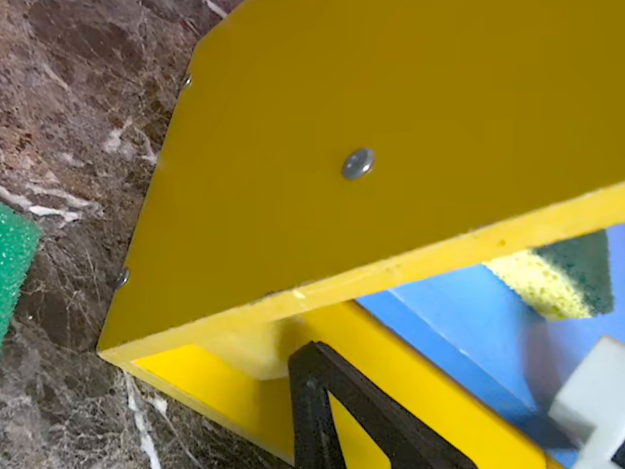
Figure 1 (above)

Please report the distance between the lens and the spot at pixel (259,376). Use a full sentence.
From where the picture was taken, the spot at pixel (259,376) is about 30.0 cm away.
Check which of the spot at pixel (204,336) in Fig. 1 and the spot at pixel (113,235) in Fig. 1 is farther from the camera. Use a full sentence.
For the spot at pixel (204,336) in Fig. 1 versus the spot at pixel (113,235) in Fig. 1, the deeper object is the spot at pixel (113,235) in Fig. 1.
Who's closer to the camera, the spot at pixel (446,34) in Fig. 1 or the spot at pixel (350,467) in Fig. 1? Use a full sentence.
Weighing the spot at pixel (446,34) in Fig. 1 against the spot at pixel (350,467) in Fig. 1 for camera distance, the nearer is the spot at pixel (446,34) in Fig. 1.
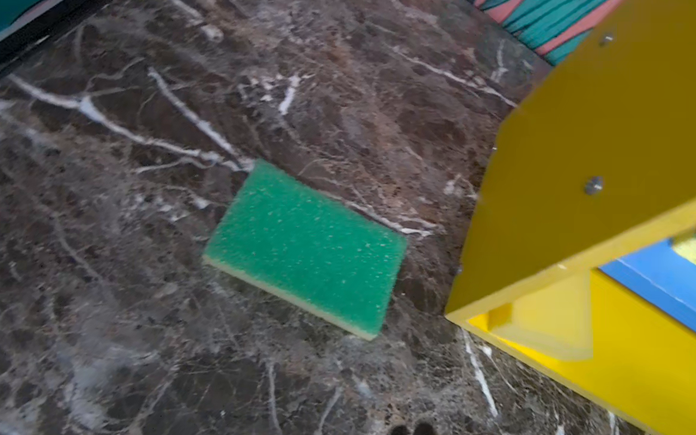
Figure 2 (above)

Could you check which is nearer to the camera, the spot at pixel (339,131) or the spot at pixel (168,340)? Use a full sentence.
Looking at the spot at pixel (339,131) and the spot at pixel (168,340), what sits nearer the lens is the spot at pixel (168,340).
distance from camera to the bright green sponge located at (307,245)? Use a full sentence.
In this image, the depth of the bright green sponge located at (307,245) is roughly 26.3 cm.
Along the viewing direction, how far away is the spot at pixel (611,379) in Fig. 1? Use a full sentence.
The spot at pixel (611,379) in Fig. 1 is at a depth of 21.2 cm.
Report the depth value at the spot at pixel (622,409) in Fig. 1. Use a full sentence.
The z-distance from the camera to the spot at pixel (622,409) in Fig. 1 is 20.8 cm.
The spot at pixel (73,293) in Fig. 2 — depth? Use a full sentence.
The spot at pixel (73,293) in Fig. 2 appears at a camera distance of 23.8 cm.
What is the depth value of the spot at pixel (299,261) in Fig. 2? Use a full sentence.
By my estimate, the spot at pixel (299,261) in Fig. 2 is 25.7 cm from the camera.
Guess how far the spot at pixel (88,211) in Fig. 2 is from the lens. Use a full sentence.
The distance from the camera to the spot at pixel (88,211) in Fig. 2 is 25.7 cm.
